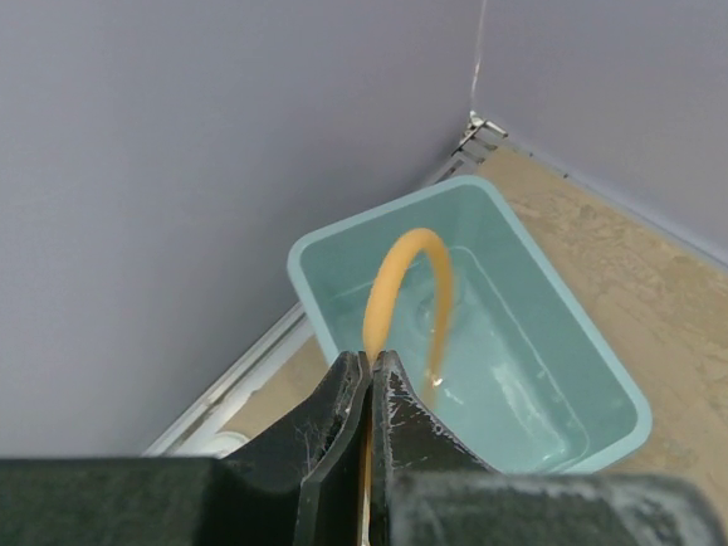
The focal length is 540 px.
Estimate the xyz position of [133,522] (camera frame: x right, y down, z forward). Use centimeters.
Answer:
(-1.3, 1.4, 3.1)

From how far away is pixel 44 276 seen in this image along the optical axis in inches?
15.14

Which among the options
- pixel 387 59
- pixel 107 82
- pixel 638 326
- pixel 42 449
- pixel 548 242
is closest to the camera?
pixel 107 82

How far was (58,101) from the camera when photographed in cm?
32.0

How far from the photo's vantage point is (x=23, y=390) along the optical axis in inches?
16.94

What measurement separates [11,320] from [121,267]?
0.081 meters

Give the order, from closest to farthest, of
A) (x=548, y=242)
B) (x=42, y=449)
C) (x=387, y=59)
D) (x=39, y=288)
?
1. (x=39, y=288)
2. (x=42, y=449)
3. (x=387, y=59)
4. (x=548, y=242)

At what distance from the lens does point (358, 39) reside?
49.0 centimetres

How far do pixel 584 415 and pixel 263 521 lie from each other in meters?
0.502

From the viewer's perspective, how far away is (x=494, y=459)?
0.527 m

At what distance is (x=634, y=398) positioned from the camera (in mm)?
403

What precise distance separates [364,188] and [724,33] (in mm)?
395

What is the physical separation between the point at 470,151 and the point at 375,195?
6.40 inches

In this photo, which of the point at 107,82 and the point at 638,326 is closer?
the point at 107,82

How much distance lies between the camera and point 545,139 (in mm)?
701

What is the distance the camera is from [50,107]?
320 millimetres

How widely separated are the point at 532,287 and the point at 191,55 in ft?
1.110

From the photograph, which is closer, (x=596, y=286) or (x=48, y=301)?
(x=48, y=301)

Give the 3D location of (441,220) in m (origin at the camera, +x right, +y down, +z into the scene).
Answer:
(0.082, -0.054, 0.555)

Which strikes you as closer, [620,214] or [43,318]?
[43,318]

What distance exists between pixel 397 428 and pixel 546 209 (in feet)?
2.100

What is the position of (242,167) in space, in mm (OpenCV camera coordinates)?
(-104, -91, 474)

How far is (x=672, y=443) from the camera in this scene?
524 mm
